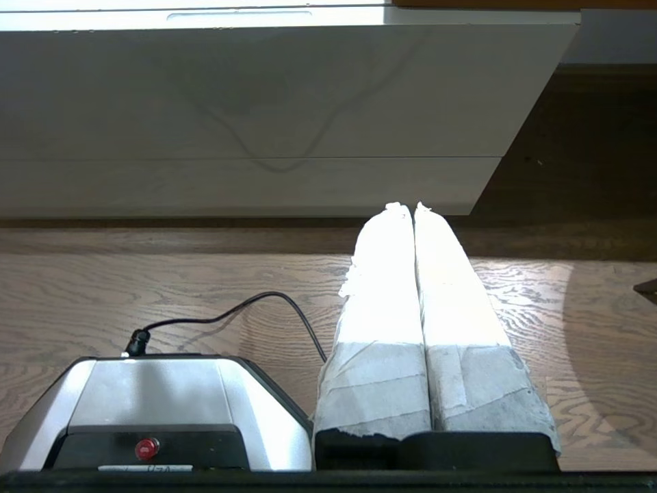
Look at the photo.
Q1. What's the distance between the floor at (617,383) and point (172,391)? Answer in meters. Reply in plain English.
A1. 0.842m or so.

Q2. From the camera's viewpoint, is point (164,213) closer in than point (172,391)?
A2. No.

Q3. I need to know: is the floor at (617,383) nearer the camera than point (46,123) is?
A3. No.

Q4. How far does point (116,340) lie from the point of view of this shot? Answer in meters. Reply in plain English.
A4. 0.950m from the camera.

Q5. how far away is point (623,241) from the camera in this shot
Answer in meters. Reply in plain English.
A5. I'd say 0.904m.

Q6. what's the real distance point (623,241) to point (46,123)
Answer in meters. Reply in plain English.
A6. Around 1.055m.

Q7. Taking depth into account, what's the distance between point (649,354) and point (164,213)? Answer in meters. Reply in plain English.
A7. About 1.032m, straight-line.

